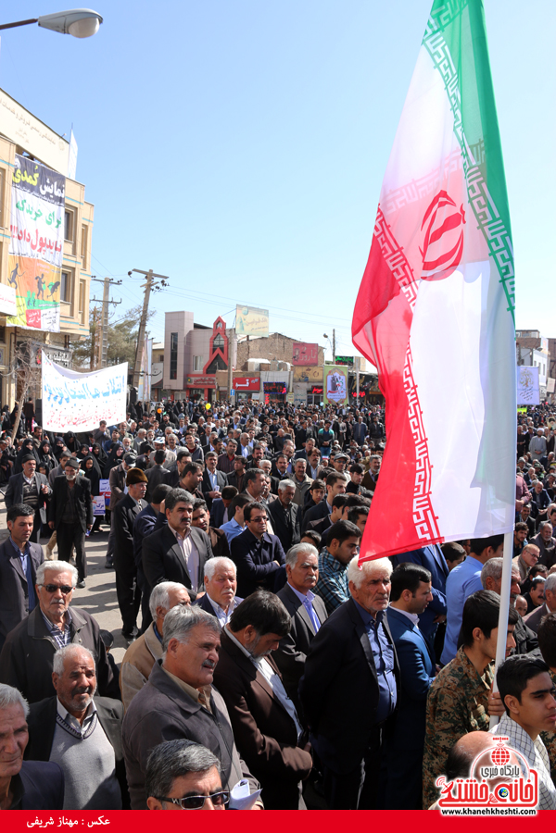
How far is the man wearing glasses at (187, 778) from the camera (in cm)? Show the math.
Edges: (146, 791), (229, 791)
Physical size ≈ 27.8 cm
Size in the image = 229 - 146 = 83 px
Focal length ≈ 620 px
Distance = focal length · physical size / size in the image = 620 · 27.8 / 83 = 207.7 cm
